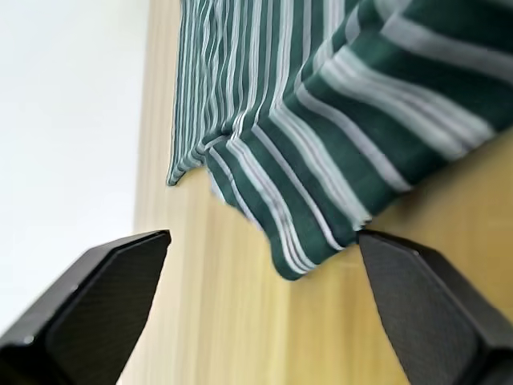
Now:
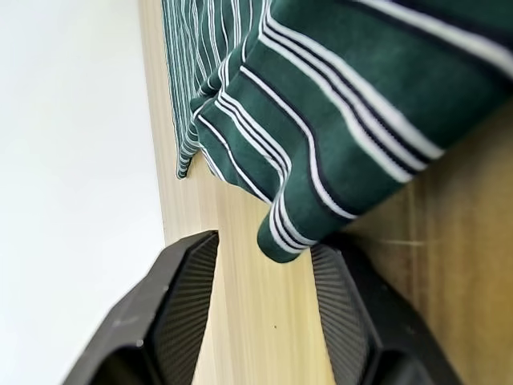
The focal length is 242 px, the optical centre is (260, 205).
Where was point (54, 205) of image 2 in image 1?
[26, 185]
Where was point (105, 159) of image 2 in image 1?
[89, 148]
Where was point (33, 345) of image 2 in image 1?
out of view
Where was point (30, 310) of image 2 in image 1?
out of view
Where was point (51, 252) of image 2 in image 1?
[13, 233]
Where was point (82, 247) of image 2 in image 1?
[46, 233]
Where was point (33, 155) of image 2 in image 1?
[15, 131]
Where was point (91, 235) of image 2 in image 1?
[59, 222]
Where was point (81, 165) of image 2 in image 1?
[63, 150]
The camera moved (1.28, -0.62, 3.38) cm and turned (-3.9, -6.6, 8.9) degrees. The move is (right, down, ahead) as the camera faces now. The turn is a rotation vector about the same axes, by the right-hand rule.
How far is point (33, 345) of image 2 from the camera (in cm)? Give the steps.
Match in image 1: out of view, so can't triangulate
Depth ~ 50.2 cm
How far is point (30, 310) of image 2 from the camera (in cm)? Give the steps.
Match in image 1: out of view, so can't triangulate
Depth ~ 50.2 cm
